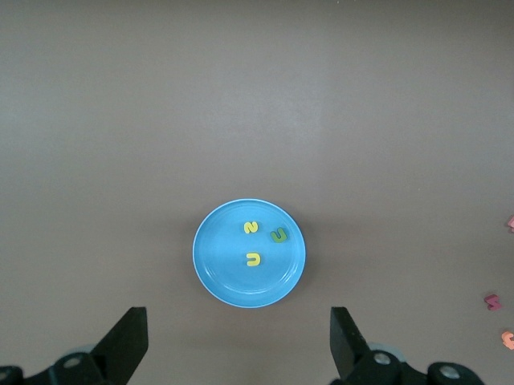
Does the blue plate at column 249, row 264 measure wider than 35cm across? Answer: no
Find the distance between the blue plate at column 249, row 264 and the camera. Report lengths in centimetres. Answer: 56cm
